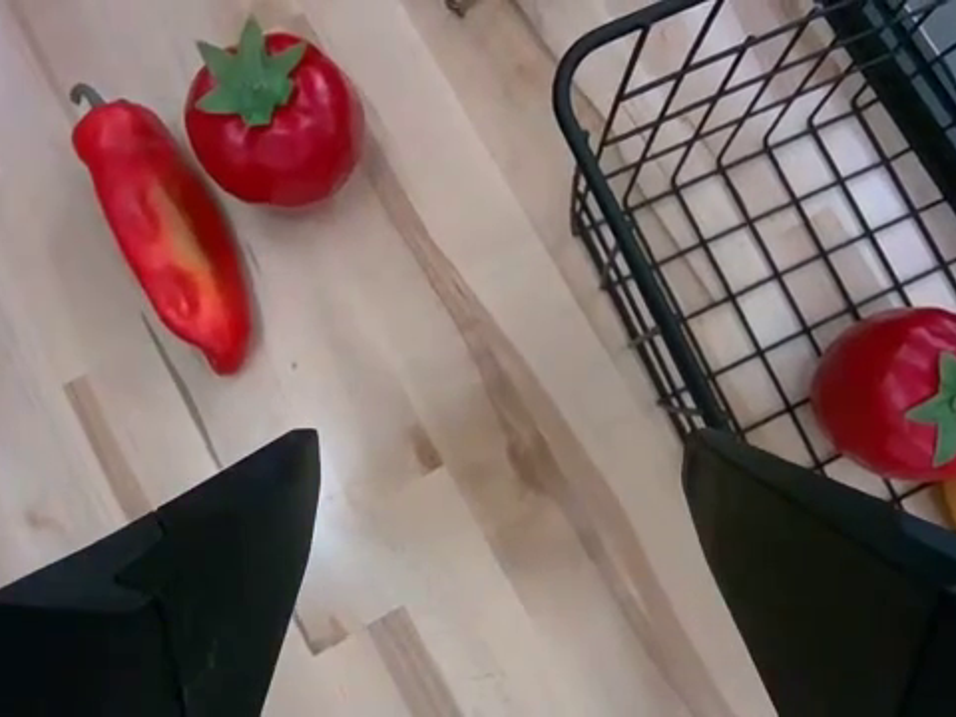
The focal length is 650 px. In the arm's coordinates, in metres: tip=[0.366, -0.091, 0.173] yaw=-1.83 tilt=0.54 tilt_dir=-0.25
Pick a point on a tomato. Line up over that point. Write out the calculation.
Tomato: pixel (909, 391)
Where the gripper would land: (482, 469)
Gap right in the image ≈ 0.154 m
Gap up in the image ≈ 0.027 m
Image right, in the arm's axes = (cos(yaw), sin(yaw)) = (cos(-1.83), sin(-1.83)) = (-0.256, -0.967)
Image up, in the arm's axes = (-sin(yaw), cos(yaw)) = (0.967, -0.256)
Move = gap right * image right + gap up * image up = 0.154 * (-0.256, -0.967) + 0.027 * (0.967, -0.256) = (-0.013, -0.156) m
Target = tip + move = (0.366, -0.091) + (-0.013, -0.156) = (0.353, -0.247) m
Length of the move = sqrt((-0.013)^2 + (-0.156)^2) = 0.157 m
Lined up to begin with (within 0.02 m)? 0.157 >= 0.02, so no
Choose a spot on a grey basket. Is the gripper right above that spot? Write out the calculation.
Grey basket: pixel (759, 200)
Where the gripper would land: (482, 469)
Gap right in the image ≈ 0.133 m
Gap up in the image ≈ 0.126 m
Image right, in the arm's axes = (cos(yaw), sin(yaw)) = (cos(-1.83), sin(-1.83)) = (-0.256, -0.967)
Image up, in the arm's axes = (-sin(yaw), cos(yaw)) = (0.967, -0.256)
Move = gap right * image right + gap up * image up = 0.133 * (-0.256, -0.967) + 0.126 * (0.967, -0.256) = (0.088, -0.161) m
Target = tip + move = (0.366, -0.091) + (0.088, -0.161) = (0.454, -0.252) m
Length of the move = sqrt(0.088^2 + (-0.161)^2) = 0.183 m
Lined up (within 0.02 m)? 0.183 >= 0.02, so no
